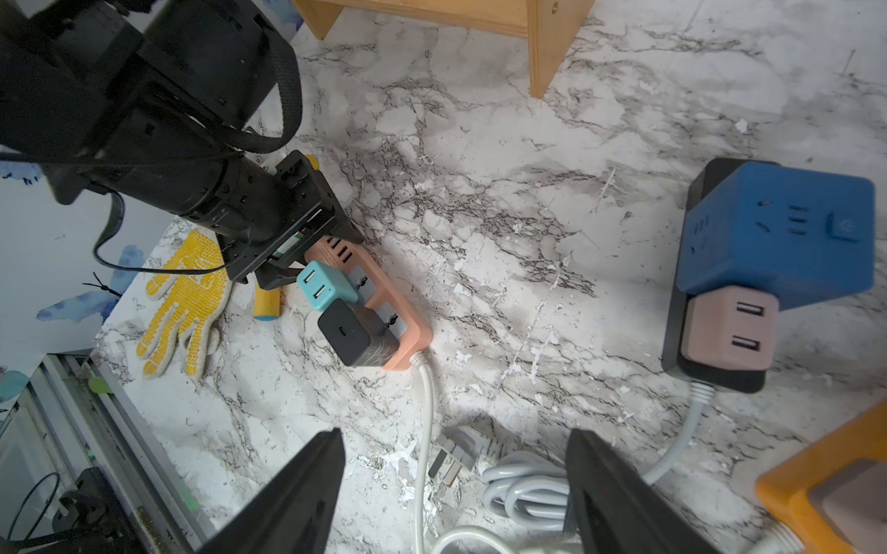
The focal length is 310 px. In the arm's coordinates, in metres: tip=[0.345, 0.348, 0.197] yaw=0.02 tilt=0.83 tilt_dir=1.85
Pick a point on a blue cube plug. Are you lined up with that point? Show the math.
Blue cube plug: at (780, 229)
Going straight down, the gripper lands at: (506, 412)
Gap right in the image ≈ 0.159 m
Gap up in the image ≈ 0.093 m
Image right, in the arm's axes = (cos(yaw), sin(yaw)) = (cos(0.02), sin(0.02)) = (1.000, 0.020)
Image up, in the arm's axes = (-sin(yaw), cos(yaw)) = (-0.020, 1.000)
Move = gap right * image right + gap up * image up = 0.159 * (1.000, 0.020) + 0.093 * (-0.020, 1.000) = (0.157, 0.096) m
New position = tip + move = (0.345, 0.348) + (0.157, 0.096) = (0.502, 0.444) m
Length of the move = sqrt(0.157^2 + 0.096^2) = 0.184 m
Lined up (within 0.02 m)? 0.184 >= 0.02, so no
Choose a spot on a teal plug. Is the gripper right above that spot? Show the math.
Teal plug: at (325, 285)
Going straight down, the gripper lands at: (506, 412)
Gap right in the image ≈ -0.126 m
Gap up in the image ≈ 0.088 m
Image right, in the arm's axes = (cos(yaw), sin(yaw)) = (cos(0.02), sin(0.02)) = (1.000, 0.020)
Image up, in the arm's axes = (-sin(yaw), cos(yaw)) = (-0.020, 1.000)
Move = gap right * image right + gap up * image up = -0.126 * (1.000, 0.020) + 0.088 * (-0.020, 1.000) = (-0.128, 0.085) m
New position = tip + move = (0.345, 0.348) + (-0.128, 0.085) = (0.217, 0.433) m
Length of the move = sqrt((-0.128)^2 + 0.085^2) = 0.154 m
Lined up (within 0.02 m)? 0.154 >= 0.02, so no
